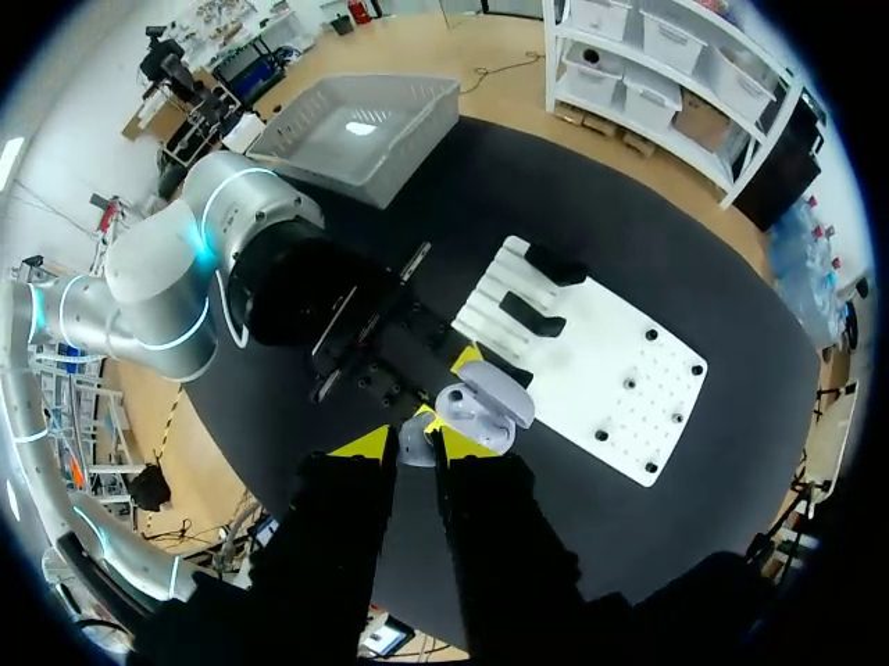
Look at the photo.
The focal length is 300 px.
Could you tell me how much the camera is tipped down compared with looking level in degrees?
74

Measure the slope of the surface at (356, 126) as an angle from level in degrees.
1

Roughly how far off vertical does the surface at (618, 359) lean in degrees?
89

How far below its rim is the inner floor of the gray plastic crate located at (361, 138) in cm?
7.9

